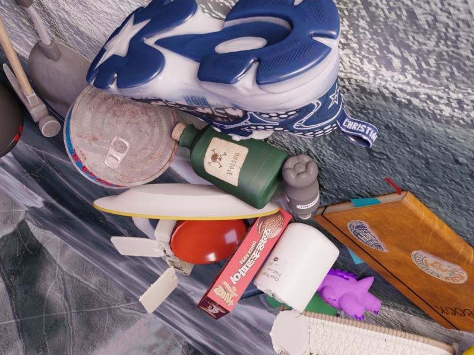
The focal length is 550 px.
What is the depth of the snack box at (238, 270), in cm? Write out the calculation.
Opposite edges: (281, 209), (209, 314)
True span: about 17.8 cm
Span in pixels = sqrt((281 - 209)^2 + (314 - 209)^2) = 127 px
Depth = focal length * true span / span in pixels = 550 * 17.8 / 127 = 77.1 cm
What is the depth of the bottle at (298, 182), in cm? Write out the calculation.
Opposite edges: (298, 154), (303, 219)
True span: about 7.1 cm
Span in pixels = sqrt((303 - 298)^2 + (219 - 154)^2) = 65 px
Depth = focal length * true span / span in pixels = 550 * 7.1 / 65 = 60.1 cm
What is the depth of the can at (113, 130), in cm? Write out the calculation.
Opposite edges: (64, 143), (177, 143)
True span: about 13.4 cm
Span in pixels = 177 - 64 = 113 px
Depth = focal length * true span / span in pixels = 550 * 13.4 / 113 = 65.2 cm
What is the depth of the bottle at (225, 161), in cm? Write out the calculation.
Opposite edges: (180, 133), (279, 185)
True span: about 12.5 cm
Span in pixels = sqrt((279 - 180)^2 + (185 - 133)^2) = 112 px
Depth = focal length * true span / span in pixels = 550 * 12.5 / 112 = 61.4 cm
